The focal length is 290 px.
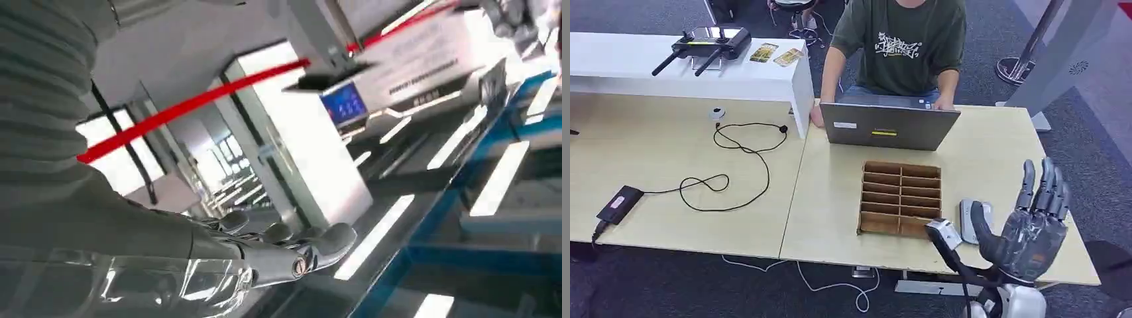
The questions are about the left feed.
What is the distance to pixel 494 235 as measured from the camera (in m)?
2.366

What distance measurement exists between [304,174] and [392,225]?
1.232 meters

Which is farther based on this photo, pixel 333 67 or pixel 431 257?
pixel 431 257

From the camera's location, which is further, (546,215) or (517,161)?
(517,161)

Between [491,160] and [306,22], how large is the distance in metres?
3.476

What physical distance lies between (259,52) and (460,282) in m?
3.410

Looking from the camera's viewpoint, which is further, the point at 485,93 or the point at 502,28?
the point at 485,93

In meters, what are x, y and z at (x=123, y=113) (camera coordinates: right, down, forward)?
(-1.873, -0.575, 3.381)

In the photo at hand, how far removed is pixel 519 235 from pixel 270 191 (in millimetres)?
2935

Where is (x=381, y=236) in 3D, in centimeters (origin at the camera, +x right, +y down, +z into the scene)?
(112.4, 84.6, 321.8)

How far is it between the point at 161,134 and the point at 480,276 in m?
3.363

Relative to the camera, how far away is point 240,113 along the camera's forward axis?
420.4 cm

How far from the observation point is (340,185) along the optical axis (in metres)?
4.019

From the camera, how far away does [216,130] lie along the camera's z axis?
170.11 inches

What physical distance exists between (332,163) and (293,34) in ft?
8.819

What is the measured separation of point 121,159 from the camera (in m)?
2.918

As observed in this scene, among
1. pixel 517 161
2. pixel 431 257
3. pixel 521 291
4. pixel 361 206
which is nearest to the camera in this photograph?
pixel 521 291

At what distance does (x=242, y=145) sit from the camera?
4.402 meters

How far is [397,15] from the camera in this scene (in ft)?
20.545

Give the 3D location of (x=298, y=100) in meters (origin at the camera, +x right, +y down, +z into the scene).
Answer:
(0.236, -0.845, 4.017)

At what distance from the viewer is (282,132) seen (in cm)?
377.1

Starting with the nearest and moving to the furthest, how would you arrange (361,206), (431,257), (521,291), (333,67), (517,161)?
(333,67)
(521,291)
(431,257)
(517,161)
(361,206)

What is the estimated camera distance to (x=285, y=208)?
14.113ft
